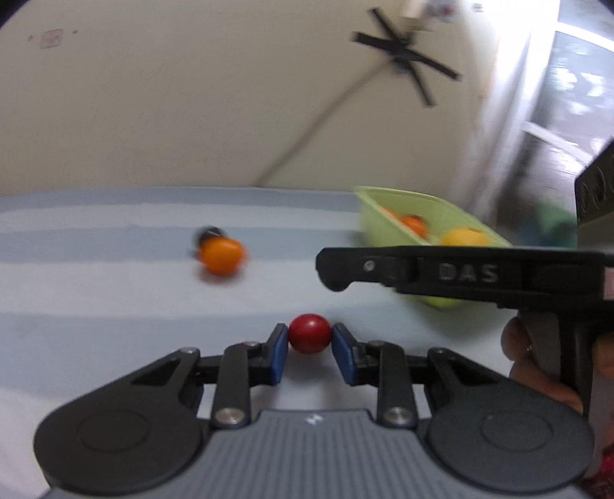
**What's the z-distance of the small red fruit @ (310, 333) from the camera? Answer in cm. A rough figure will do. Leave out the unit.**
14

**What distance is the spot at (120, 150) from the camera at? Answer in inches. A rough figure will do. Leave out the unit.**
11

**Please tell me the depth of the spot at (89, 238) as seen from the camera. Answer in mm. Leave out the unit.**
203

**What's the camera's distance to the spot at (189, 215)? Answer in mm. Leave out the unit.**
280

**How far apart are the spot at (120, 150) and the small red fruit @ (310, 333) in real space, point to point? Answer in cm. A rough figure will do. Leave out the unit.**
34

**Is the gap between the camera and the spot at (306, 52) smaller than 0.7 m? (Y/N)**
Y

